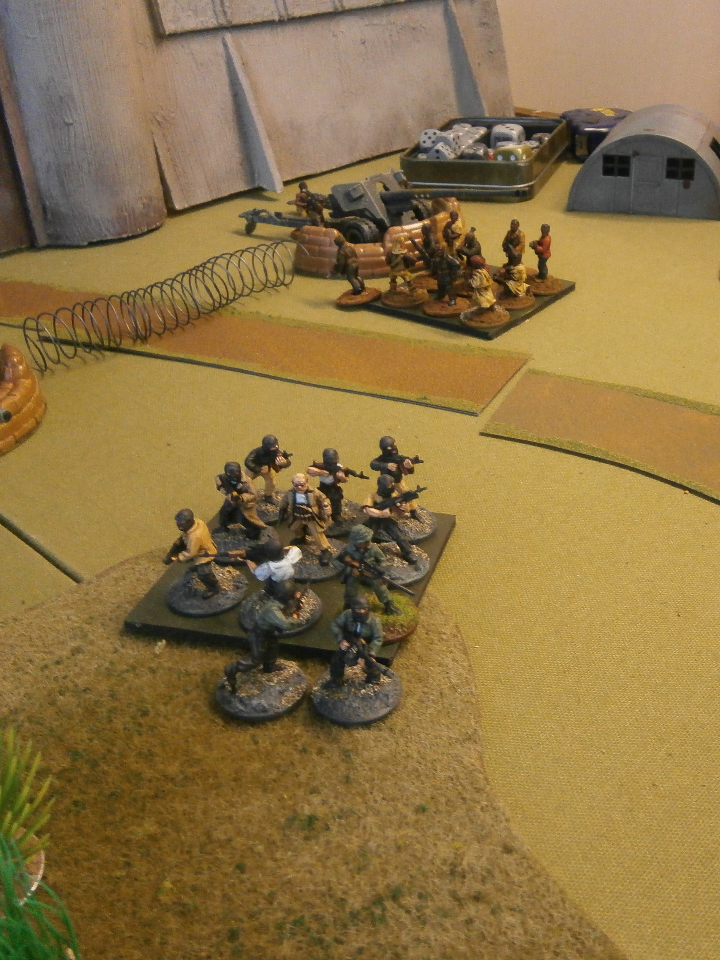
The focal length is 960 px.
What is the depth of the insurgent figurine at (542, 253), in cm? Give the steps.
Edges: (542, 224), (540, 280)
Actual size: about 3.0 cm
Apparent size = sqrt((542 - 540)^2 + (280 - 224)^2) = 56 px
Depth = focal length * actual size / apparent size = 960 * 3.0 / 56 = 51.4 cm
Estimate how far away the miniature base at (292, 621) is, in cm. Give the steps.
Edges: (238, 614), (321, 613)
Actual size: about 2.5 cm
Apparent size = sqrt((321 - 238)^2 + (614 - 613)^2) = 83 px
Depth = focal length * actual size / apparent size = 960 * 2.5 / 83 = 28.9 cm
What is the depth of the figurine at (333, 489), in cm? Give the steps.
Edges: (327, 448), (336, 520)
Actual size: about 2.4 cm
Apparent size = sqrt((336 - 327)^2 + (520 - 448)^2) = 73 px
Depth = focal length * actual size / apparent size = 960 * 2.4 / 73 = 31.6 cm
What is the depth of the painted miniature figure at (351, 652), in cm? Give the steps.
Edges: (358, 595), (358, 724)
Actual size: about 3.4 cm
Apparent size = 724 - 595 = 129 px
Depth = focal length * actual size / apparent size = 960 * 3.4 / 129 = 25.3 cm
